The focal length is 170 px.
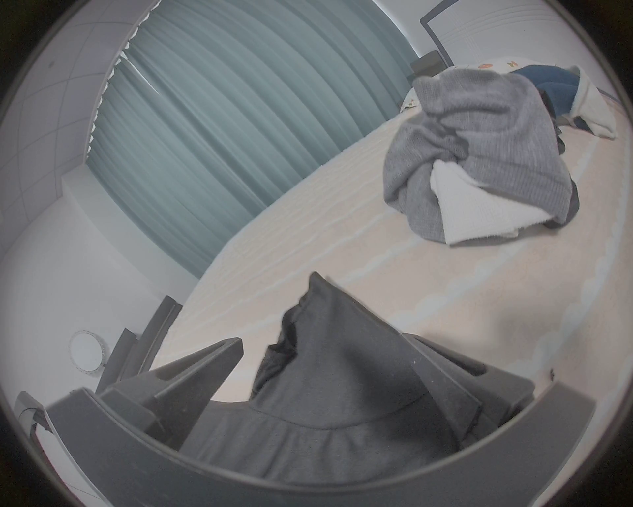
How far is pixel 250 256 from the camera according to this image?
55.8cm

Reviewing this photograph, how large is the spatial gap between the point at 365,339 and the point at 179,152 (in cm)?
184.5

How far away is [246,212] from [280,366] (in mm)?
1534

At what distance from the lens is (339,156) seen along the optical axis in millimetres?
790

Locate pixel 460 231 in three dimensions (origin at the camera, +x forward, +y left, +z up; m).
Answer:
(0.117, -0.121, 0.019)

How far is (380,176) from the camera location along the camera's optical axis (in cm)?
32.9

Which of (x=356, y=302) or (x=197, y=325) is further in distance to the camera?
(x=197, y=325)

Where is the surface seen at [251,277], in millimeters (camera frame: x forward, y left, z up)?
(413, 161, -59)

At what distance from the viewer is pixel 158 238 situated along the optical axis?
1698 millimetres

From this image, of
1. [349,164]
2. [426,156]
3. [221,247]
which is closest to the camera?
[426,156]

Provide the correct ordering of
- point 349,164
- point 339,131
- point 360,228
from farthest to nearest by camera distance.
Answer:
1. point 339,131
2. point 349,164
3. point 360,228

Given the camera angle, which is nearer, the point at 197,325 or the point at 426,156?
the point at 426,156

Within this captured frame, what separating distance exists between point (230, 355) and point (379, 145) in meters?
0.655

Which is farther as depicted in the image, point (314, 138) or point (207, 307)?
point (314, 138)

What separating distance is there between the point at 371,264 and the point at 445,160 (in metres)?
0.144

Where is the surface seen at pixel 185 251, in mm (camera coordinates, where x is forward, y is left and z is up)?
(1834, 1638, 27)

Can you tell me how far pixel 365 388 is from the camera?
9.7 centimetres

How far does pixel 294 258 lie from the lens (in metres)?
0.327

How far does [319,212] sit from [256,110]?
3.784 ft

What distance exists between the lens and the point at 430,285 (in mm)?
128

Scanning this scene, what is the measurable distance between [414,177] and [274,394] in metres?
0.279

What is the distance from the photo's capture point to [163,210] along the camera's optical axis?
1.459m

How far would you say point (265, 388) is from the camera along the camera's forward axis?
14.8 cm
